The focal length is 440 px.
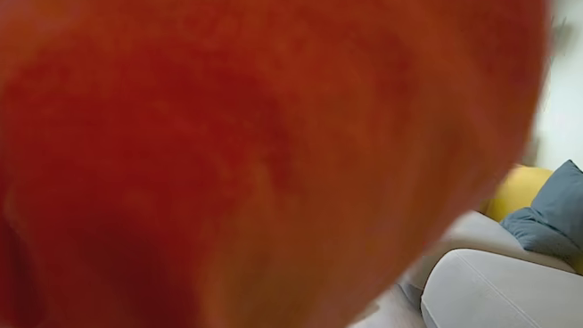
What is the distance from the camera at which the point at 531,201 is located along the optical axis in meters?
2.213

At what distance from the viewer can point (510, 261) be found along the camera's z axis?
5.133 feet

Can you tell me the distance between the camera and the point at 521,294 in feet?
4.169

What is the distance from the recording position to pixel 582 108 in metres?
2.864

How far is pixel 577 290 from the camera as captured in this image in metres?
1.367

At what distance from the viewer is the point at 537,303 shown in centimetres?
121.2

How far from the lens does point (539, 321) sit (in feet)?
3.671

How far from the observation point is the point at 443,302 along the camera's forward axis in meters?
1.553
